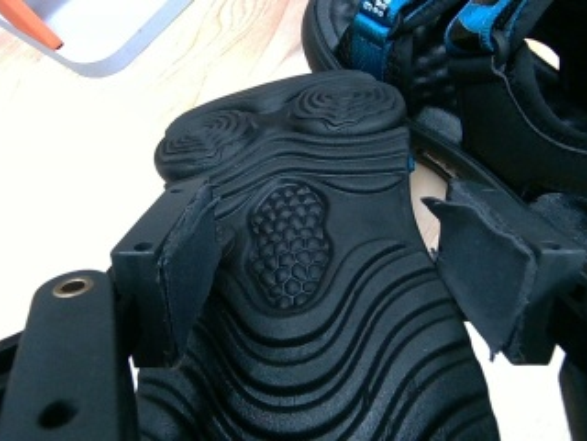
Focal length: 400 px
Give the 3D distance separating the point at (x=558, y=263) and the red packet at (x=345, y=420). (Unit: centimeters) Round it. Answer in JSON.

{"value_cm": null}

